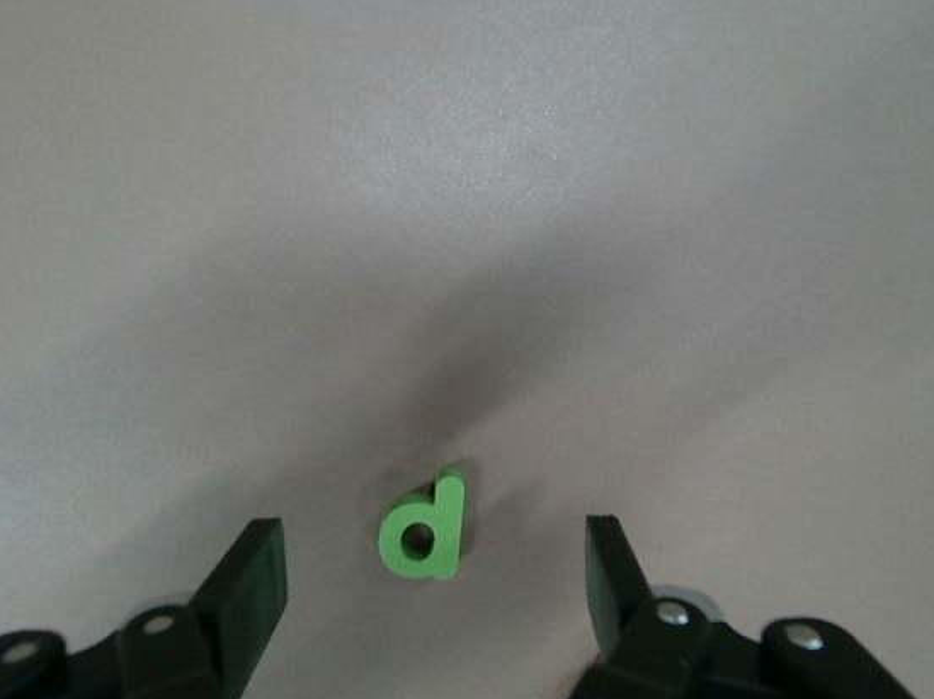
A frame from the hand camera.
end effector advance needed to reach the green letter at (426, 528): 37 mm
